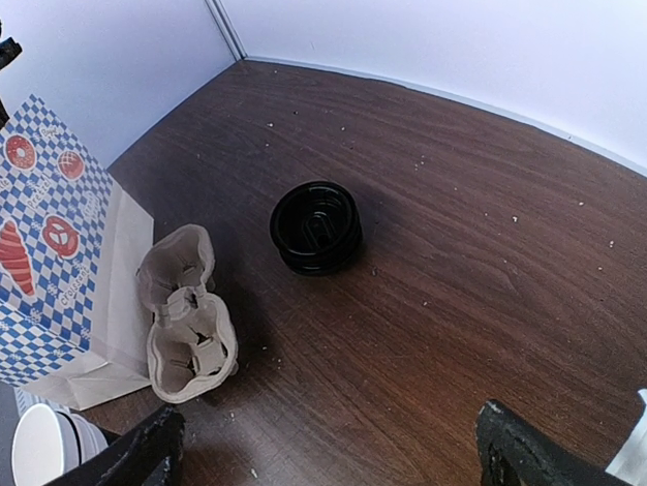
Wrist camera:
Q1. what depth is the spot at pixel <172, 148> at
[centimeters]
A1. Approx. 63.9 cm

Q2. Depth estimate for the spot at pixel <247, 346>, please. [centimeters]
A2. Approx. 34.3 cm

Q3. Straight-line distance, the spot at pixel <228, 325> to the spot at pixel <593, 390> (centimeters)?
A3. Approx. 33.3 cm

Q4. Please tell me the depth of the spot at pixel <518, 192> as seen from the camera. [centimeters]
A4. Approx. 34.9 cm

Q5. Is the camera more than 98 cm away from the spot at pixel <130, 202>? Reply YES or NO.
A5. NO

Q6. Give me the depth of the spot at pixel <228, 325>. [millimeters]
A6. Approx. 313 mm

